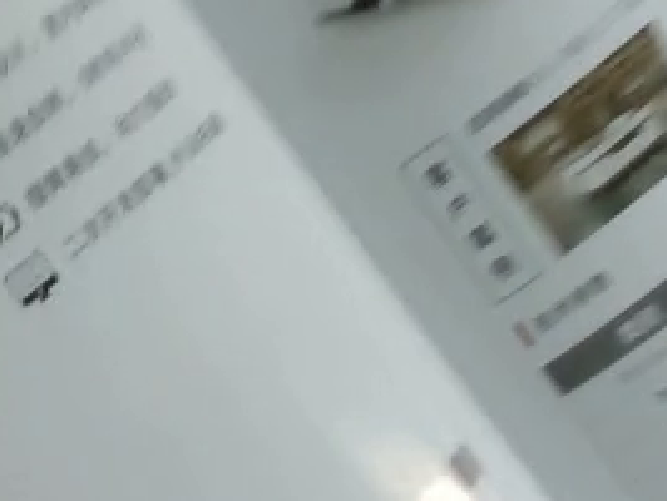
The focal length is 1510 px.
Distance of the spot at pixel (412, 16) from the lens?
30.3cm
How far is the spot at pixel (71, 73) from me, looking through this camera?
27.9cm
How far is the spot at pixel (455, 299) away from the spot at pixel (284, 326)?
3.9cm
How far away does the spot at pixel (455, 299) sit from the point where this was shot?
31.3cm
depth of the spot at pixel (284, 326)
29.4cm
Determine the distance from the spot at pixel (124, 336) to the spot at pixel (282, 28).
7.1cm
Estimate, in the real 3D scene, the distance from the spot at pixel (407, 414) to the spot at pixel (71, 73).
9.5cm
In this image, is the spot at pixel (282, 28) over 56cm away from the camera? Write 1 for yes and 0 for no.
0
